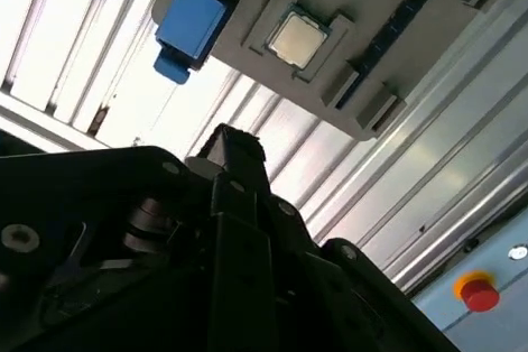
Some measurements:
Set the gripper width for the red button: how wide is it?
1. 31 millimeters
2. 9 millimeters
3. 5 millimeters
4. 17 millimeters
1
